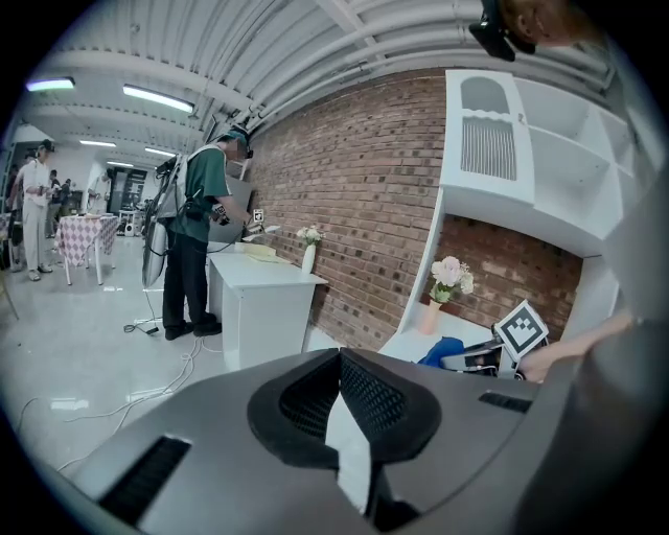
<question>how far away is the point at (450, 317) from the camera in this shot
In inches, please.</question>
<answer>23 in</answer>
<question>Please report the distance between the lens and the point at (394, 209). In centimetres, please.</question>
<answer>81 cm</answer>
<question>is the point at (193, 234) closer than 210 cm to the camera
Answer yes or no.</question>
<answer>yes</answer>
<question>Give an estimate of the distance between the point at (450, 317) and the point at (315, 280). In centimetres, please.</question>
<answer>76 cm</answer>
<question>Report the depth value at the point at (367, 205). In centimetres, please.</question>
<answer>90 cm</answer>
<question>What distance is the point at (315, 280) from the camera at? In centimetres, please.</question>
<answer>99 cm</answer>
